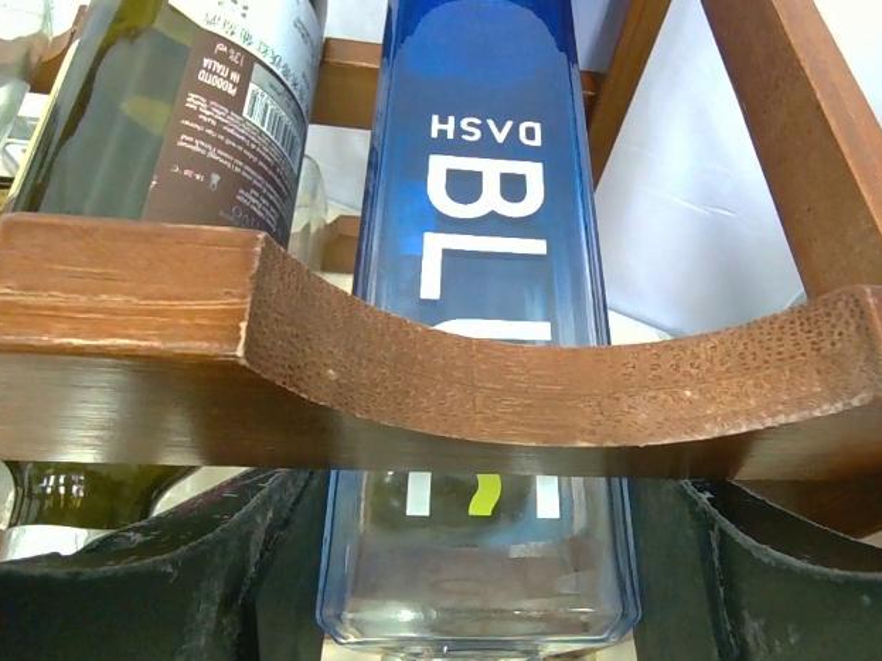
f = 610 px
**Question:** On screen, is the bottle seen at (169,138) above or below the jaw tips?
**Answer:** Above.

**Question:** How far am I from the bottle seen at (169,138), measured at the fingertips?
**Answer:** About 11.8 cm.

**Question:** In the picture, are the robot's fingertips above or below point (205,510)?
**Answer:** Above.

